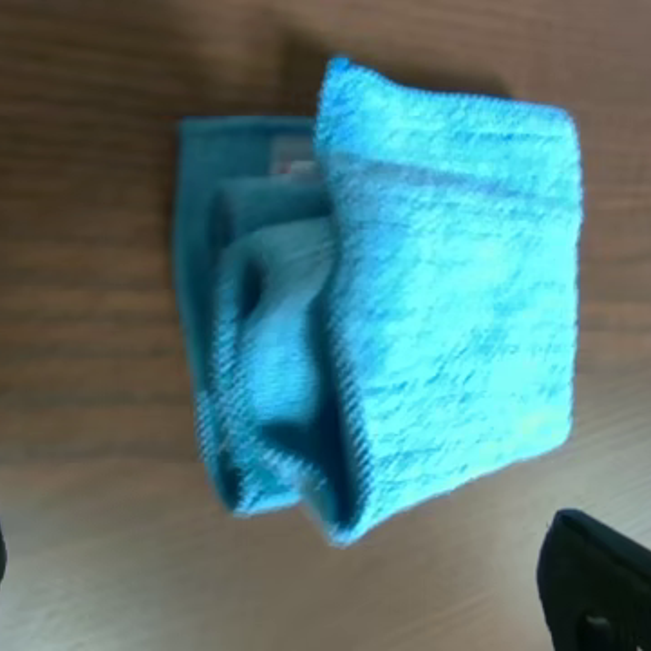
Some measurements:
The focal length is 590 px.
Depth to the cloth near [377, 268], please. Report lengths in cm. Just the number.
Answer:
15.7
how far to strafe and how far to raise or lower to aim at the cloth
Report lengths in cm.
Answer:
right by 3.0; up by 1.7
